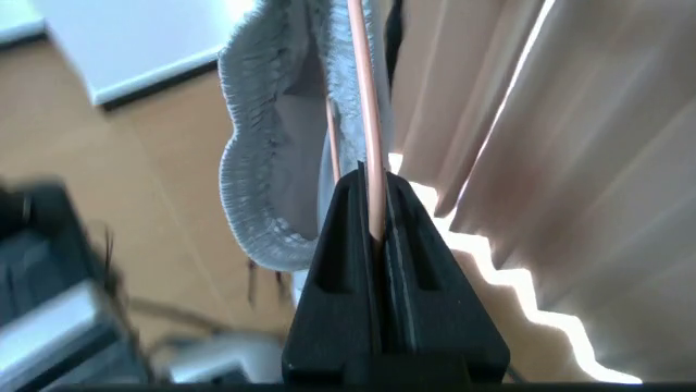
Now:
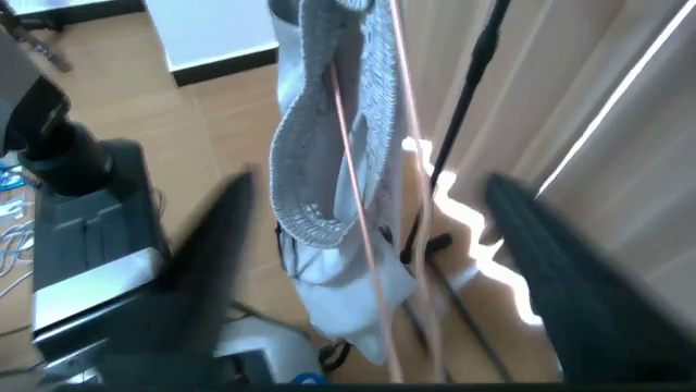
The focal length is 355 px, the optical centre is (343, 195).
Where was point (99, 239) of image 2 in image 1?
[28, 282]
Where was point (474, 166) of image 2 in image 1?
[416, 145]
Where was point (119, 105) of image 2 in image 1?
[43, 144]
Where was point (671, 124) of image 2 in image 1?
[573, 76]
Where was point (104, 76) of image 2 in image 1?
[21, 116]
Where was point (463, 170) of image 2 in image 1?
[408, 151]
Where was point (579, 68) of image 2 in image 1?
[488, 36]
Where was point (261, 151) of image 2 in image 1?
[211, 167]
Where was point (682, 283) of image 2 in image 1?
[610, 218]
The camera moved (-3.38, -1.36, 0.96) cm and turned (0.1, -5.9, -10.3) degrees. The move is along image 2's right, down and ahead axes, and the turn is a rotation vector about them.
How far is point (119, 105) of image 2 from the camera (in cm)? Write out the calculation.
Same point in image 1: (43, 144)
Lens distortion: small
Without the rotation = (43, 144) rotated by (-0.1, 5.9, 10.3) degrees = (113, 103)
Disparity in x = 113 - 119 = -6 px, too small to triangulate
Depth ~ 167.0 cm
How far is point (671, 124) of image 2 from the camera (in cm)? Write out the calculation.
Same point in image 1: (573, 76)
Lens distortion: too large to triangulate
Depth ~ 60.3 cm
